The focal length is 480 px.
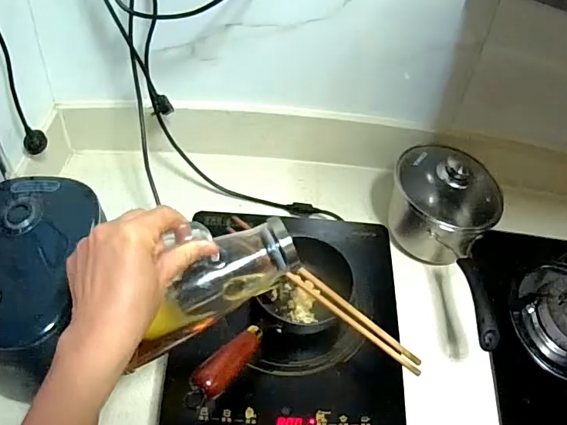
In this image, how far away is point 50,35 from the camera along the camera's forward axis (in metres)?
0.634

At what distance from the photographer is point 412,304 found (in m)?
0.637

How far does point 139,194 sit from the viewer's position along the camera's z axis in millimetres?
724

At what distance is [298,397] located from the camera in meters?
0.499

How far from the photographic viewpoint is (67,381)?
0.294 metres

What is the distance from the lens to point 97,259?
32.4 centimetres

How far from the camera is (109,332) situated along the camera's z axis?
30.9 cm

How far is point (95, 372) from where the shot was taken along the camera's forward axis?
297 mm

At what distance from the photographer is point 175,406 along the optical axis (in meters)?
0.482
